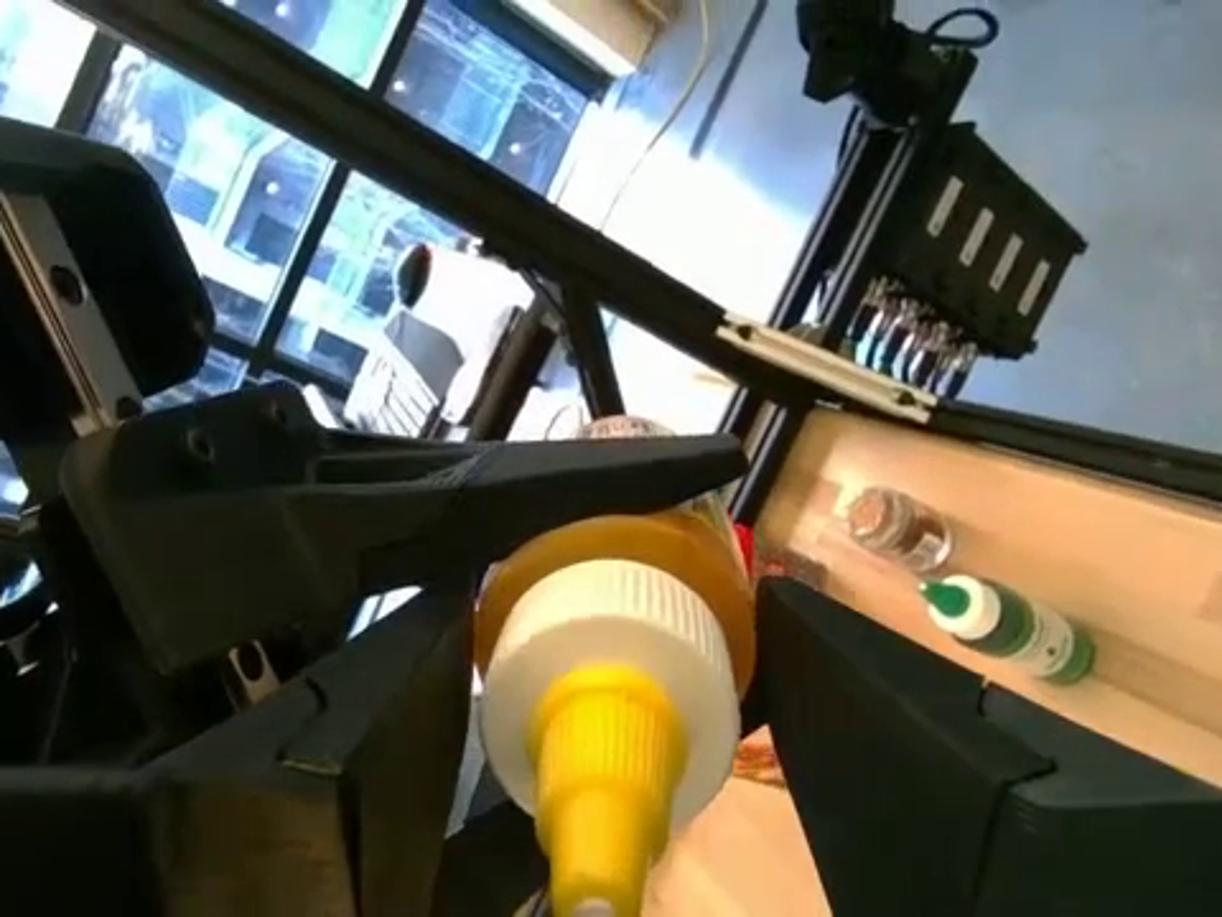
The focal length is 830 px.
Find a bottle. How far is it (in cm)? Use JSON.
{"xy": [978, 610], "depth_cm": 37.6}
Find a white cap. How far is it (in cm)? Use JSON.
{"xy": [612, 612], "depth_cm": 8.0}
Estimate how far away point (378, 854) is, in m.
0.07
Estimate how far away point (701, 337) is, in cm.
58.7
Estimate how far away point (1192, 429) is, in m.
1.15
